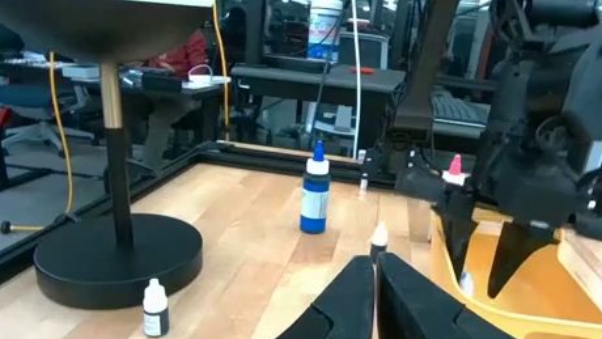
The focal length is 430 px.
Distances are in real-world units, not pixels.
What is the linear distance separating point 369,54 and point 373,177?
81.0cm

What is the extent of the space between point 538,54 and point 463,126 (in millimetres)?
709

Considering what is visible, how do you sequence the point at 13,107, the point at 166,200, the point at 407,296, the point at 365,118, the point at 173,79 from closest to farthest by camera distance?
the point at 407,296
the point at 166,200
the point at 365,118
the point at 173,79
the point at 13,107

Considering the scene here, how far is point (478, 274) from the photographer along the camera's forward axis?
1.452ft

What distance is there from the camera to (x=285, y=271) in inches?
17.87

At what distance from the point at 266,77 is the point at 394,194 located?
1.642 feet

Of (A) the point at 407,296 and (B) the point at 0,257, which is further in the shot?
(B) the point at 0,257

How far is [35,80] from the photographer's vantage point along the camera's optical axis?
1.759m

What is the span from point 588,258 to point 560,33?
35.1cm

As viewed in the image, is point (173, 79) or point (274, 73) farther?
point (173, 79)

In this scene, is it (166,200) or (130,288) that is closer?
(130,288)

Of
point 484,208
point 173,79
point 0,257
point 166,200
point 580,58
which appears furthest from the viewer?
point 173,79

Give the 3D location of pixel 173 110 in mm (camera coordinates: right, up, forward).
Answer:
(-526, 243, 1836)

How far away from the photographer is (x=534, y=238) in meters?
0.352

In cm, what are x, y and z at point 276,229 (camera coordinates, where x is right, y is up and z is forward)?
(-3.0, -7.9, 55.4)

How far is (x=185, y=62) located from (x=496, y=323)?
6.379 ft

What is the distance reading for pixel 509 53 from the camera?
1.121 ft

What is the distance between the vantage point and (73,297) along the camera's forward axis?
0.373 meters

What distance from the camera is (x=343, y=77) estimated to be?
1097 mm

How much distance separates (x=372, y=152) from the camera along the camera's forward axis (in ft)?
2.585

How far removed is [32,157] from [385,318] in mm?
3049

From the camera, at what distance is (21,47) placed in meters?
1.904

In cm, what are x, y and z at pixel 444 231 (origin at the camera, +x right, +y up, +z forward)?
(13.1, -5.6, 37.4)
